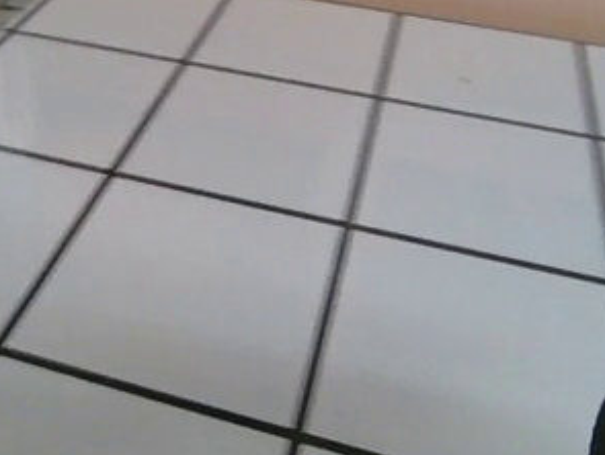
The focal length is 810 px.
Nearer to camera: point (x=222, y=425), or point (x=27, y=146)?
Answer: point (x=222, y=425)
Point (x=64, y=398) vs point (x=11, y=214), which is nearer the lens?
Answer: point (x=64, y=398)
Depth estimate for point (x=35, y=187), please.
Answer: approximately 322 mm
